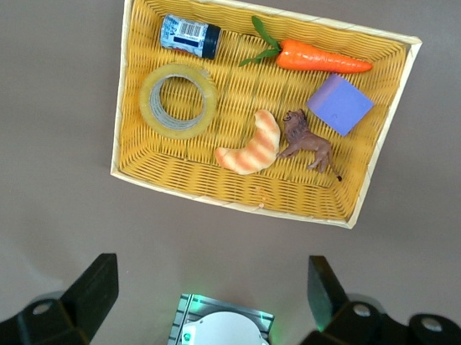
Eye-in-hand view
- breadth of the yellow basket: 0.38 meters
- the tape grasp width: 0.11 meters
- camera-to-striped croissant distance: 0.50 meters
